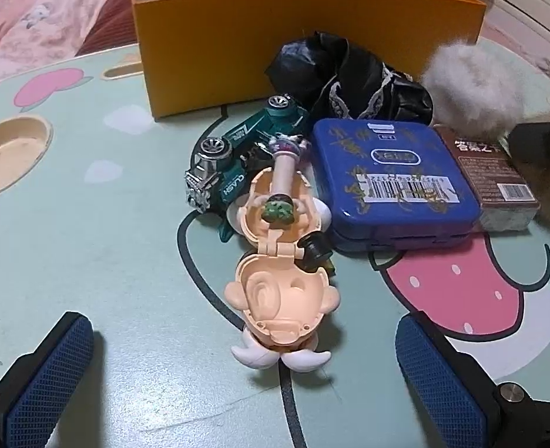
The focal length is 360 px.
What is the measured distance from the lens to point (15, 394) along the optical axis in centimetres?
6.0

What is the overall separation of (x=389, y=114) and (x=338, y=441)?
0.146 meters

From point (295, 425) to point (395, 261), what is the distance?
74mm

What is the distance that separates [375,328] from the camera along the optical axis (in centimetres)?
11.9

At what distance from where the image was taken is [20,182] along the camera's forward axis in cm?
15.0

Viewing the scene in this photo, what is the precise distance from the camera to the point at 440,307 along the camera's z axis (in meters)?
0.127

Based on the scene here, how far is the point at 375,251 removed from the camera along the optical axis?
13.9cm

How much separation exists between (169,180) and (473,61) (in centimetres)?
17.6

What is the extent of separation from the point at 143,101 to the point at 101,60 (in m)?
0.086

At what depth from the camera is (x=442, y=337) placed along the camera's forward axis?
0.092m

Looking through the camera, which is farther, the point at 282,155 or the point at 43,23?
the point at 43,23

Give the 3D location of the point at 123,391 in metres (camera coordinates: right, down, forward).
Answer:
(-0.047, 0.054, 0.098)

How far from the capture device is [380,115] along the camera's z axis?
0.168m

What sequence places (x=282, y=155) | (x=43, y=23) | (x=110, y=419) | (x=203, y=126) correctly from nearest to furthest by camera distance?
(x=110, y=419) → (x=282, y=155) → (x=203, y=126) → (x=43, y=23)

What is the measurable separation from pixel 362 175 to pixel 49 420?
0.133 metres

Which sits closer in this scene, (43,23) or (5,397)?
(5,397)

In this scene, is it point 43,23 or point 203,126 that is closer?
point 203,126

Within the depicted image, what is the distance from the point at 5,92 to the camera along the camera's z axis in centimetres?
21.1

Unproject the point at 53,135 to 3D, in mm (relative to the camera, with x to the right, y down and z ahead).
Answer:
(-128, -51, 175)

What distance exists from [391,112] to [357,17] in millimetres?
63

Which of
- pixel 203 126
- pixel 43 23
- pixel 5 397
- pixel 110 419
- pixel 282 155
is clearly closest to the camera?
pixel 5 397

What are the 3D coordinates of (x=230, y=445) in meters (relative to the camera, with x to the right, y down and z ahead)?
(-0.012, 0.066, 0.091)

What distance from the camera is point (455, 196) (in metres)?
0.132
